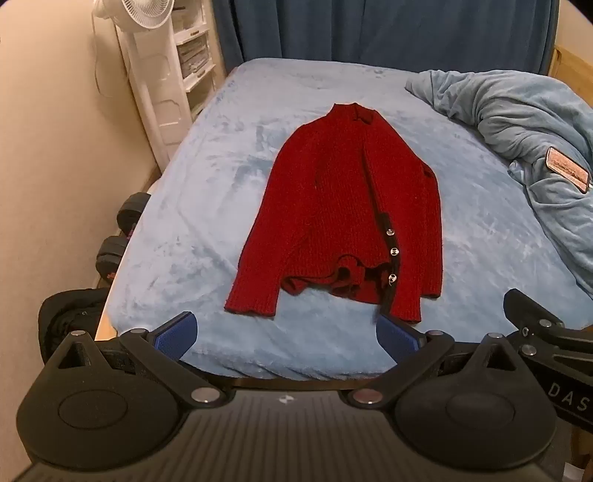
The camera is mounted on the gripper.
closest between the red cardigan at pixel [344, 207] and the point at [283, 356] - The point at [283, 356]
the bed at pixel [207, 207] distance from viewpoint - 51.7 centimeters
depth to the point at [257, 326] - 38.2 centimeters
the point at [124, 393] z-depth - 5.2 centimeters
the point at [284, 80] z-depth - 101.5 centimeters
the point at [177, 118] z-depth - 105.0 centimeters
